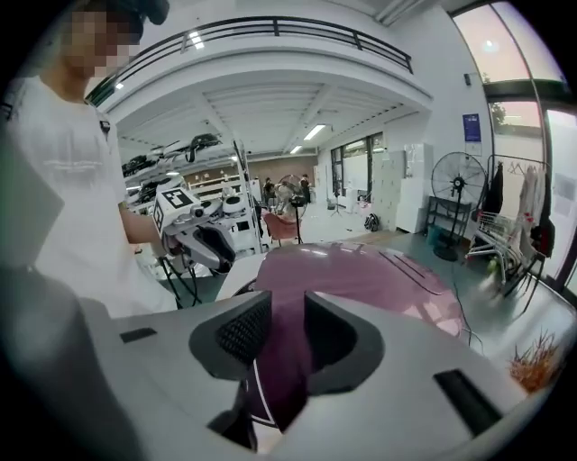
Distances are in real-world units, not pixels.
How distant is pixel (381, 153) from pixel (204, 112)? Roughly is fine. The vector from pixel (204, 112) to pixel (381, 153) has a length of 3.7 meters.
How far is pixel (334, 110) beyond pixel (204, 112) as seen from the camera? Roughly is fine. The distance from the camera to pixel (334, 110) exceeds that to pixel (204, 112) by 0.8 meters.
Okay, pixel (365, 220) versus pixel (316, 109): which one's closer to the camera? Checking pixel (365, 220) against pixel (316, 109), the one with less depth is pixel (316, 109).
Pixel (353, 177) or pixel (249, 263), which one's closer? Between pixel (249, 263) and pixel (353, 177), the one more in the foreground is pixel (249, 263).
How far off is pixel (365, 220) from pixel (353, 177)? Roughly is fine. The actual distance between pixel (353, 177) and pixel (365, 220) is close to 1.9 meters.
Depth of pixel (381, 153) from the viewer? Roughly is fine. Pixel (381, 153) sits 2.6 meters from the camera.
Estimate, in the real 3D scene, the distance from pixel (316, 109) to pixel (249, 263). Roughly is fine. The straight-line distance between pixel (316, 109) and pixel (249, 263) is 2.9 meters.
